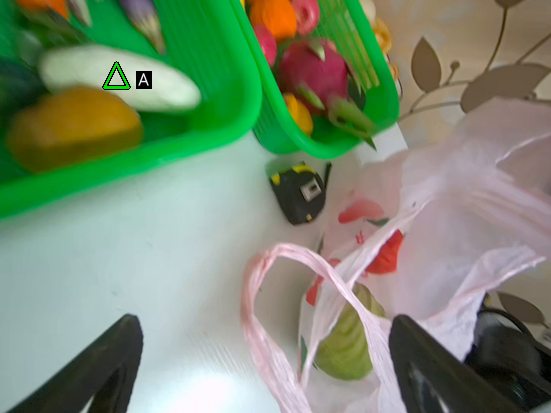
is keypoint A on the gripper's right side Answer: No.
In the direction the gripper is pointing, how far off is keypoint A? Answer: Approximately 6.7 in.
